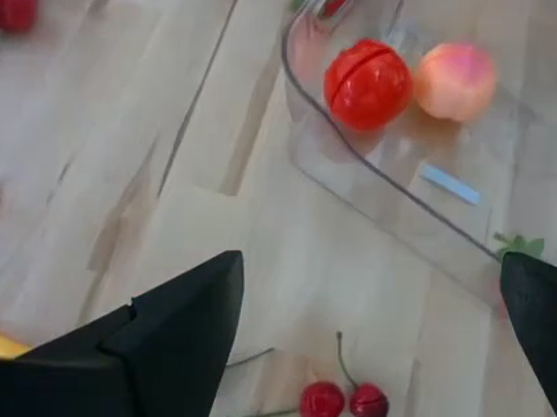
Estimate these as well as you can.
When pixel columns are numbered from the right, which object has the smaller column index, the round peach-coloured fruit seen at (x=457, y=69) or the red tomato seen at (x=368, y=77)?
the round peach-coloured fruit

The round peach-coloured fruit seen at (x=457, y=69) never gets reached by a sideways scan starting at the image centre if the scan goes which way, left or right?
left

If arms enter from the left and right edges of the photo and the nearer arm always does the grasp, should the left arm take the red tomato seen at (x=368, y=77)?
no

